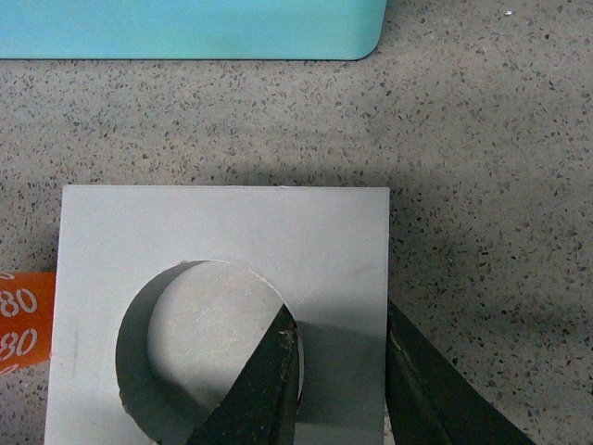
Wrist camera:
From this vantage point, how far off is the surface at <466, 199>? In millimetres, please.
162 mm

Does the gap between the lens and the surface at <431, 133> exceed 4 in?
Yep

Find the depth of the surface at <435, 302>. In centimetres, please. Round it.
16 cm

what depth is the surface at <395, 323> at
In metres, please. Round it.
0.09 m

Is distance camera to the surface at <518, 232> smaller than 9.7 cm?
Nope

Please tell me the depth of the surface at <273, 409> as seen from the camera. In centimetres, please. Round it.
6 cm

